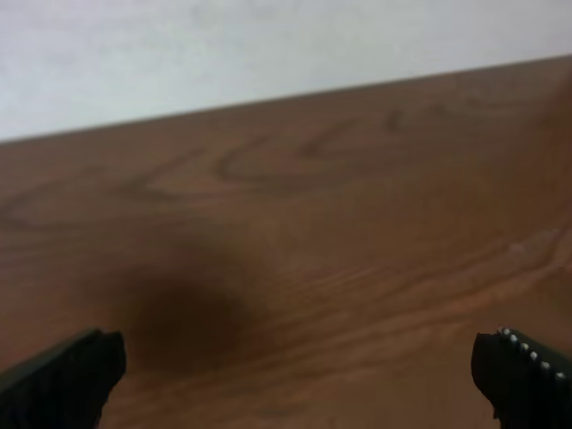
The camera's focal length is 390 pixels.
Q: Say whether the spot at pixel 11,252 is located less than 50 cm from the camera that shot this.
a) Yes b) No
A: a
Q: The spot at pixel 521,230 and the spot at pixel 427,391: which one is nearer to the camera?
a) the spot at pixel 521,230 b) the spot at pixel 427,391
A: b
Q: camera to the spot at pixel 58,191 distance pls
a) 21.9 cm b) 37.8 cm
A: b
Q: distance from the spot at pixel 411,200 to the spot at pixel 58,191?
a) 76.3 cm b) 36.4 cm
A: b
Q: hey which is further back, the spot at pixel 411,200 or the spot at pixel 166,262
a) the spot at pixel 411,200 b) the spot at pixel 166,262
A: a
